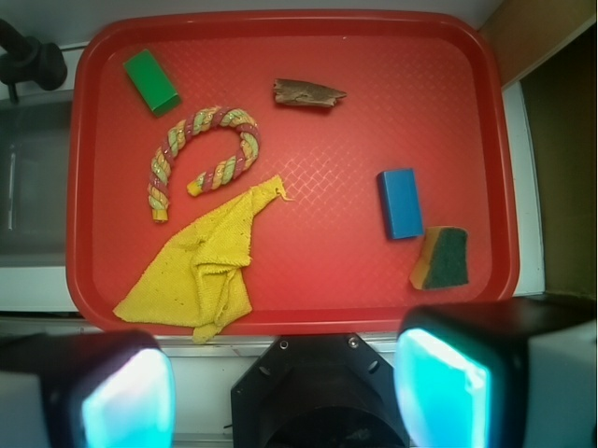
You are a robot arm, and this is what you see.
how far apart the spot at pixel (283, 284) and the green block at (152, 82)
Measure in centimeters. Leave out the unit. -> 24.9
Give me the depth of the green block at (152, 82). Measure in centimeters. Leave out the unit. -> 31.3
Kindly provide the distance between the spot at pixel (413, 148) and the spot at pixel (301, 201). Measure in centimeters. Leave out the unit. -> 13.1
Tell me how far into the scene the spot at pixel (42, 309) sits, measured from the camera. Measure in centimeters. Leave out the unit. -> 31.3
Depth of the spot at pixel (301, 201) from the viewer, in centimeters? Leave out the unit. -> 31.3
